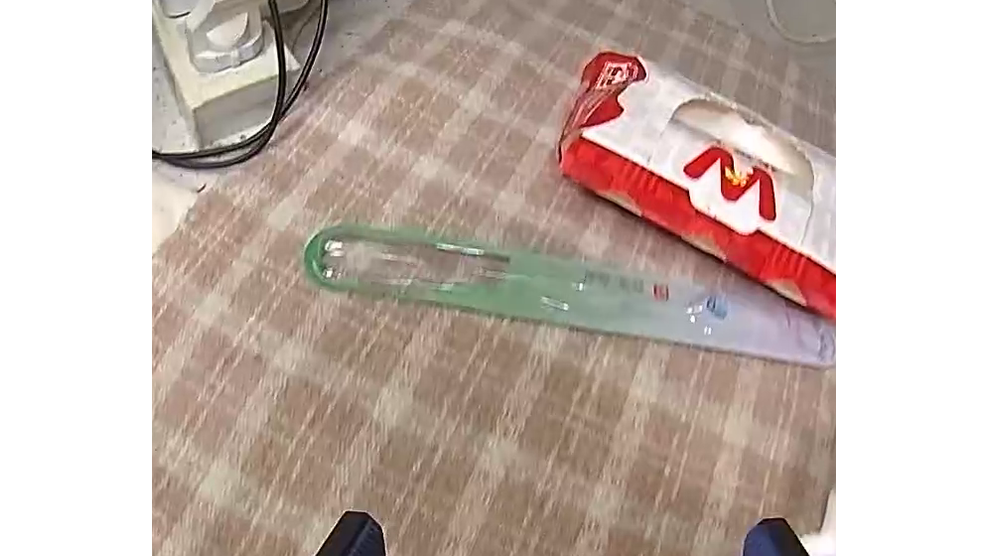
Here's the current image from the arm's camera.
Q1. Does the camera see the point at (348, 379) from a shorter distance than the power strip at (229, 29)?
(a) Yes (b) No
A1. (a) Yes

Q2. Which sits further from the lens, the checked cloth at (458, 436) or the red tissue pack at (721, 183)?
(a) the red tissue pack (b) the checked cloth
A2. (a) the red tissue pack

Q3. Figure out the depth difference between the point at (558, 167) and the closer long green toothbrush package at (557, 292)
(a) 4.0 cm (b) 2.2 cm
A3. (a) 4.0 cm

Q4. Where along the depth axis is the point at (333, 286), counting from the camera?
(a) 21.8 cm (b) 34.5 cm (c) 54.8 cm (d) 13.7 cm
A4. (a) 21.8 cm

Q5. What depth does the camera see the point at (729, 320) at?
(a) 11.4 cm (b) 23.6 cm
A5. (b) 23.6 cm

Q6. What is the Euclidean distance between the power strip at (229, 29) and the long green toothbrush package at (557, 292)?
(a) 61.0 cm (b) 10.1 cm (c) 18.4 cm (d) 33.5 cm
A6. (c) 18.4 cm

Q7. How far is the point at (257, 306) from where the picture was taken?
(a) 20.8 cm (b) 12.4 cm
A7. (a) 20.8 cm

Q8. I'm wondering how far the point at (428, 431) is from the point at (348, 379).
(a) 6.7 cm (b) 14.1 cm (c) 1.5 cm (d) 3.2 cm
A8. (d) 3.2 cm

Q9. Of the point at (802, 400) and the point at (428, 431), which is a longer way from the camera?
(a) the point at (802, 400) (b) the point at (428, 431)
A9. (a) the point at (802, 400)

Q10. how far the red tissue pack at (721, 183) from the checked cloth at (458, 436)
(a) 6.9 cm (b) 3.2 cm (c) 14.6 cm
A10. (c) 14.6 cm

